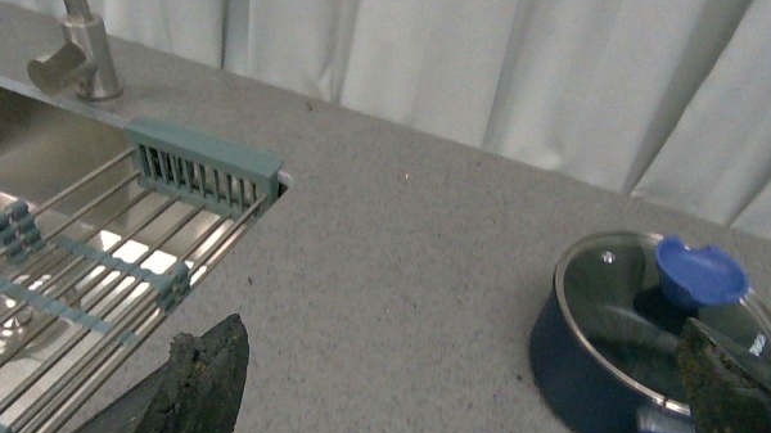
Compared with the fingertips, the pot near (604, 364) sits off to the side by 0.113 metres to the right.
The TCP, moving up or down in the tool frame to center on the pot near (604, 364), needs to go 0.163 metres down.
